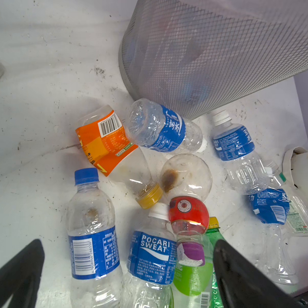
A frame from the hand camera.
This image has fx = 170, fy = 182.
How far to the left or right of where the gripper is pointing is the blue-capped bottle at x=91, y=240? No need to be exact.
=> 4 cm left
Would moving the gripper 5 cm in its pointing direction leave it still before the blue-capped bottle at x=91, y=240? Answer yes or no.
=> Yes
